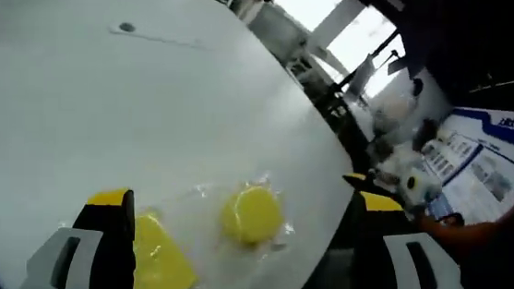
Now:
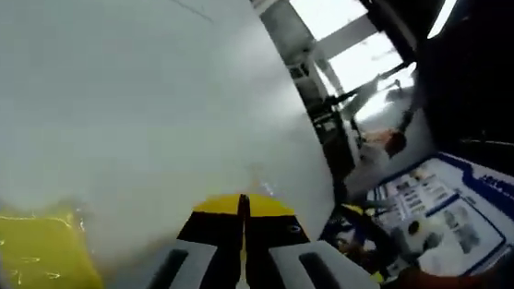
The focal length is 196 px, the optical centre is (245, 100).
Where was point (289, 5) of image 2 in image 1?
[275, 4]
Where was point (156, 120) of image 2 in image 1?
[190, 141]
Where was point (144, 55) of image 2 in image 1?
[166, 96]
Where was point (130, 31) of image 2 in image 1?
[150, 80]
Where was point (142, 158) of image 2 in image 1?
[187, 170]
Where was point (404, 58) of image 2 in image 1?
[397, 25]
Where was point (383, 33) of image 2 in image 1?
[371, 7]
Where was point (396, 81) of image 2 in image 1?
[393, 52]
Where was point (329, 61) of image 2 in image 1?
[328, 48]
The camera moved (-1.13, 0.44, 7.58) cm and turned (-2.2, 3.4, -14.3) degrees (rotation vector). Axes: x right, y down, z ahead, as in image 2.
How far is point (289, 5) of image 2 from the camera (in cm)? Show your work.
Match in image 1: (275, 4)
Lens distortion: too large to triangulate
Depth by eye ≈ 126.0 cm
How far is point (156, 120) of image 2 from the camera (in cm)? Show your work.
Match in image 1: (190, 141)
Lens distortion: too large to triangulate
Depth by eye ≈ 20.1 cm
